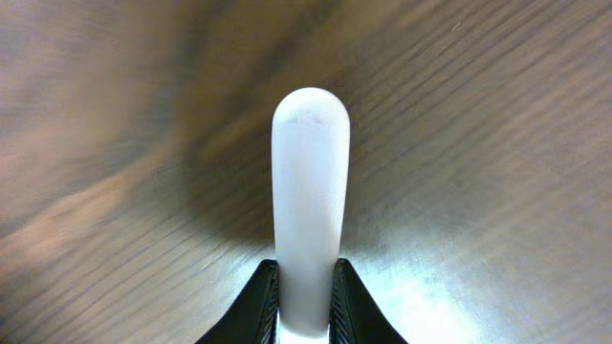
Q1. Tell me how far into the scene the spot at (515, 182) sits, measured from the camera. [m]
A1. 0.102 meters

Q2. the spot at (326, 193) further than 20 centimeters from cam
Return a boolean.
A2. False

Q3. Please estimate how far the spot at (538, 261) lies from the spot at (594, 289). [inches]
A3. 0.9 inches

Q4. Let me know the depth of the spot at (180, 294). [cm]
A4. 11.7 centimeters

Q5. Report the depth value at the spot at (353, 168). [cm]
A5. 10.4 centimeters

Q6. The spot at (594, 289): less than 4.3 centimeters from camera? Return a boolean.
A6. False

